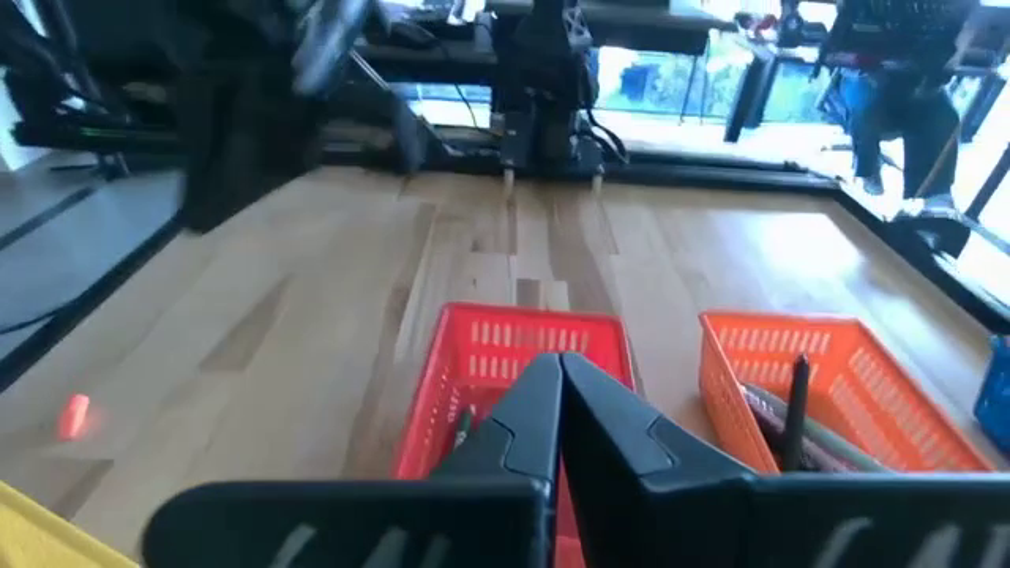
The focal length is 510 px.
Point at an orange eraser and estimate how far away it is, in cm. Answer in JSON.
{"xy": [74, 411], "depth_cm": 29.0}
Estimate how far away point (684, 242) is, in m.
0.526
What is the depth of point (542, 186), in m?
0.612
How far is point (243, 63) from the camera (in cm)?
25.0
